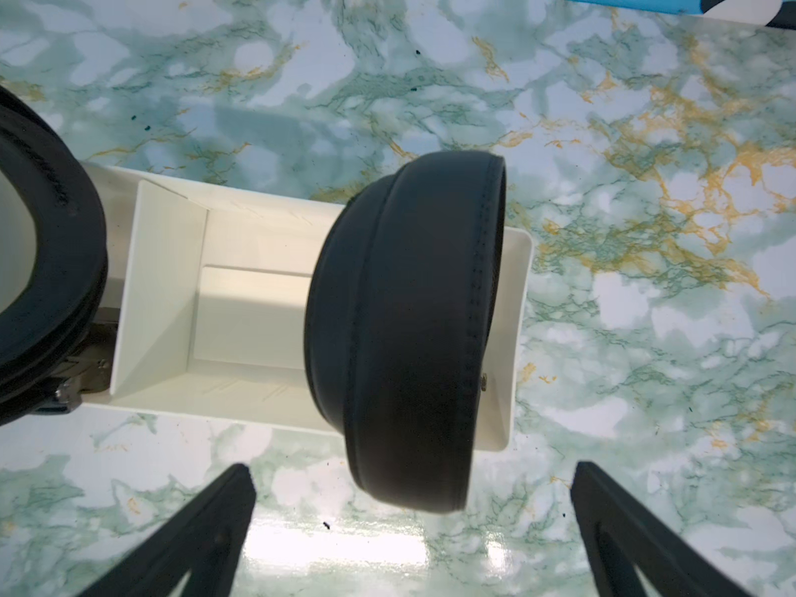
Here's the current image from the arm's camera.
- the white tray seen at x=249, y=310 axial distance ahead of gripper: 5.9 inches
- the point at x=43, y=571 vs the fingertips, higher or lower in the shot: lower
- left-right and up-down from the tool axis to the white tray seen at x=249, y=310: left: 4.5 inches; down: 1.2 inches
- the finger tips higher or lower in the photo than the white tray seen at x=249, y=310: lower
